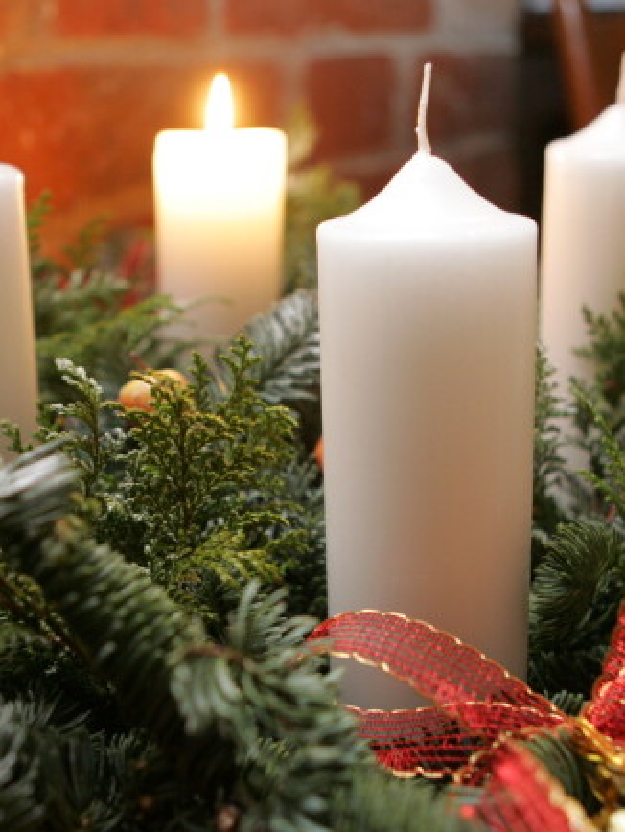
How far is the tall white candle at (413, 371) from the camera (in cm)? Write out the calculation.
Endpoints: (430, 64), (430, 626)
True size ≈ 20.2 cm
Size in the image = 626 − 64 = 562 px
Focal length ≈ 1250 px
Distance from the camera = focal length × true size ÷ size in the image = 1250 × 20.2 ÷ 562 = 44.9 cm
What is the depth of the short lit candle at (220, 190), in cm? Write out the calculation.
Endpoints: (220, 72), (220, 342)
True size ≈ 16.0 cm
Size in the image = 342 − 72 = 270 px
Distance from the camera = focal length × true size ÷ size in the image = 1250 × 16.0 ÷ 270 = 74.1 cm
